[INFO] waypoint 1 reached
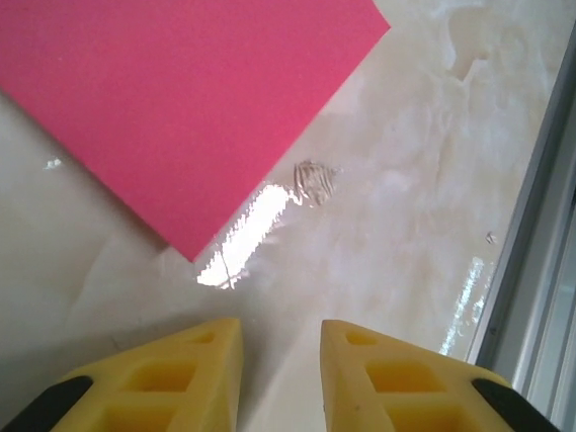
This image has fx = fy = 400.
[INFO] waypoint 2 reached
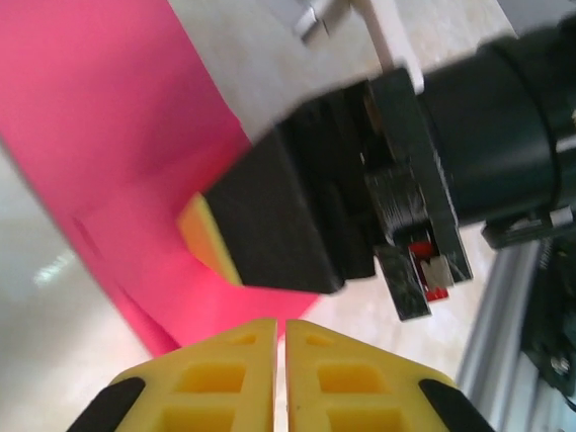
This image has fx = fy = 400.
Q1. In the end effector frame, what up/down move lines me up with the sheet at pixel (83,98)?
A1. 1.4 inches up

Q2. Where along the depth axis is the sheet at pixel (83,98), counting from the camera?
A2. 6.3 inches

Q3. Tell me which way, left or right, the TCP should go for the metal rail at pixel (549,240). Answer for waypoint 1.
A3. right

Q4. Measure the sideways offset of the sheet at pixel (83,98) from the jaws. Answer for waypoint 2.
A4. 3.2 inches left

